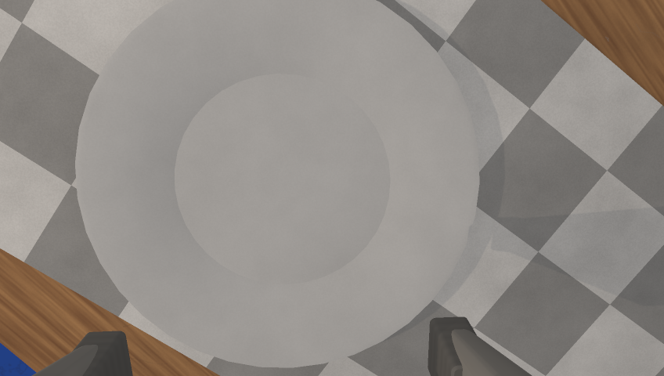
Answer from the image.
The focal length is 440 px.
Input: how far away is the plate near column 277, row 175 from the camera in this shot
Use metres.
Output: 0.22 m
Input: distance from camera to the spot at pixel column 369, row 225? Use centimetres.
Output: 23 cm
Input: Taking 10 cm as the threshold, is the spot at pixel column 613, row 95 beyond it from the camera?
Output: Yes
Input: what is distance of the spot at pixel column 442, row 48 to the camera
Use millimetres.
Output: 213 mm
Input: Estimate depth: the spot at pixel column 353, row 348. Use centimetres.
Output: 23 cm
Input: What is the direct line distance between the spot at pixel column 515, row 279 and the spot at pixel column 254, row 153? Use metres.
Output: 0.16 m
